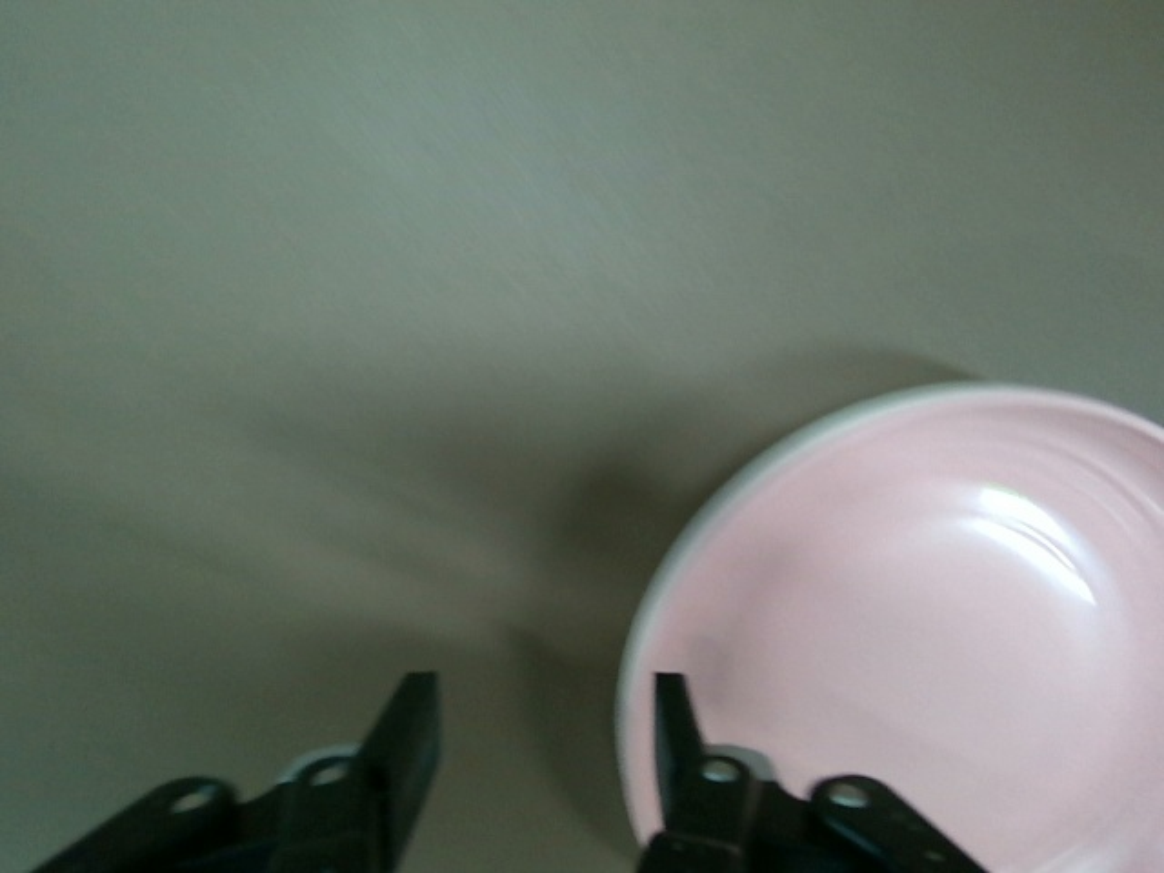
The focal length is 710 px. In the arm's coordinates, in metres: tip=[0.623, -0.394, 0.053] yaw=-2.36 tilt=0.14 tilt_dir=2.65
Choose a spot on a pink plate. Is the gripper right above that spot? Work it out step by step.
Pink plate: at (915, 601)
Where the gripper would land: (546, 598)
Error right in the picture ≈ 0.115 m
Error up in the picture ≈ -0.002 m
Picture right, in the arm's axes = (cos(yaw), sin(yaw)) = (cos(-2.36), sin(-2.36)) = (-0.710, -0.704)
Picture up, in the arm's axes = (-sin(yaw), cos(yaw)) = (0.704, -0.710)
Move = error right · picture right + error up · picture up = 0.115 · (-0.710, -0.704) + (-0.002) · (0.704, -0.710) = (-0.083, -0.080) m
New position = tip + move = (0.623, -0.394) + (-0.083, -0.080) = (0.540, -0.474) m
Length of the move = √((-0.083)² + (-0.080)²) = 0.115 m
Lined up (within 0.02 m)? 0.115 ≥ 0.02, so no
